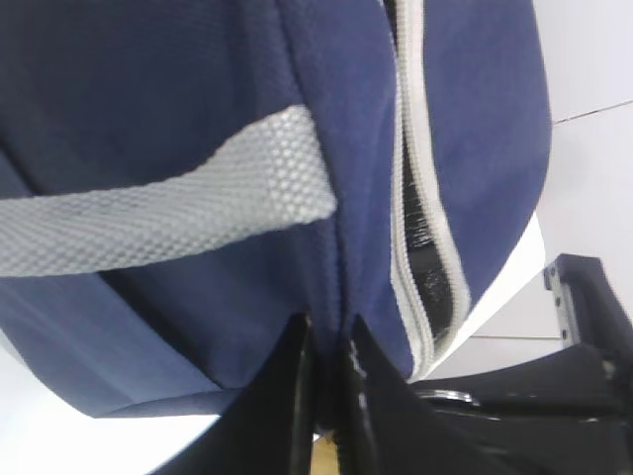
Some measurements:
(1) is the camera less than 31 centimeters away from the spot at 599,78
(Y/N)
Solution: N.
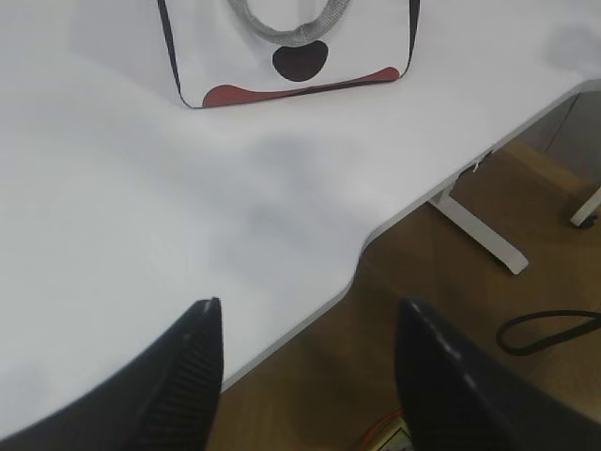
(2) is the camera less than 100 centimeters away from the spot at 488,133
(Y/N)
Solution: Y.
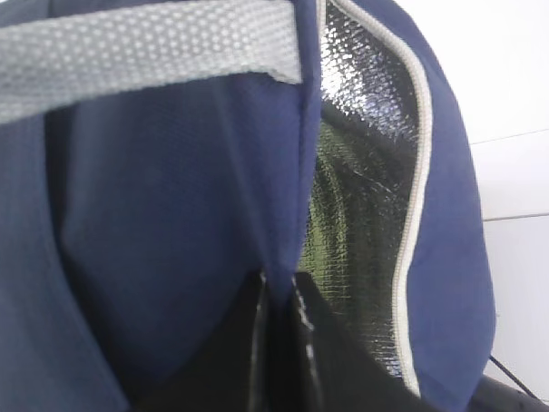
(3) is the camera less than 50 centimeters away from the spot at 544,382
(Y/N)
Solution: N.
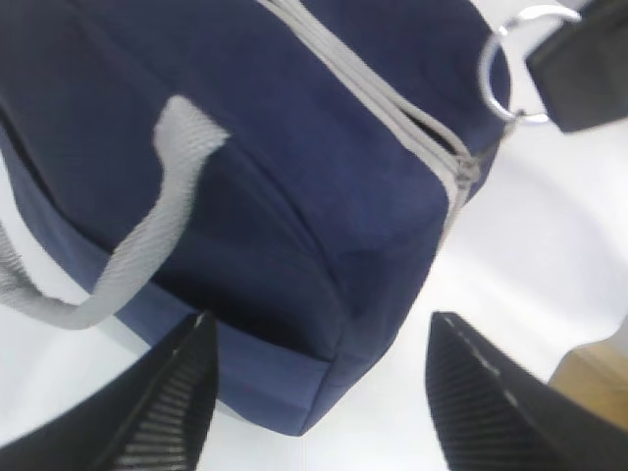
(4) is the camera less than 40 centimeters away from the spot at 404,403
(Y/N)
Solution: Y.
